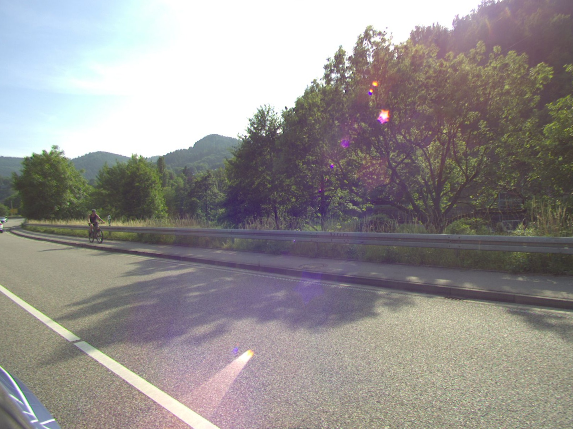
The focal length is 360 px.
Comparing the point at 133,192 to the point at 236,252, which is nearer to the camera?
the point at 236,252

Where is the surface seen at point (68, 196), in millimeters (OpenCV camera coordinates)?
(-31916, -2626, 53885)

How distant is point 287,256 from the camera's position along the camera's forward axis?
1092 centimetres

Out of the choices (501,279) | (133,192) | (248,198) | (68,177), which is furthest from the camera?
(133,192)

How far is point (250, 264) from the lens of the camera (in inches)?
399

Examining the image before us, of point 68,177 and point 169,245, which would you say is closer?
point 169,245

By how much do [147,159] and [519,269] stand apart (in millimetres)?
72660

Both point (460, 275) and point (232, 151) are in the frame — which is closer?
point (460, 275)

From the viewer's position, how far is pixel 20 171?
54.9 meters

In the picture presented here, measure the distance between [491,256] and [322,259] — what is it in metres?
4.31

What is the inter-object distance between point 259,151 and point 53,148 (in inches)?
1770

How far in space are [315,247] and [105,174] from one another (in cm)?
6882

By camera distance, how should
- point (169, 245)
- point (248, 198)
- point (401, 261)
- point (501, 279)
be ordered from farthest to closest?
point (248, 198), point (169, 245), point (401, 261), point (501, 279)

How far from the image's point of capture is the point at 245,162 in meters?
26.5

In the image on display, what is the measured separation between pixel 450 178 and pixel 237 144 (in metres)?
16.1

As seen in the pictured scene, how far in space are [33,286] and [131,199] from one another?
2348 inches

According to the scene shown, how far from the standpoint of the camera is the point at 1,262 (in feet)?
44.2

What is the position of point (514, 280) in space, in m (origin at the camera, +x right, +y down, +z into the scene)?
(4.17, 1.18, 6.37)

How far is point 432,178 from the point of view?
2733 centimetres

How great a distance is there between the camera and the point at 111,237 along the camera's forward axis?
68.7ft

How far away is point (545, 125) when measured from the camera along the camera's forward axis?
61.9 feet

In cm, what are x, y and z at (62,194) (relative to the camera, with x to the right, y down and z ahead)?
(-3243, -280, 5327)

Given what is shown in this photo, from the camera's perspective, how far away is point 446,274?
284 inches
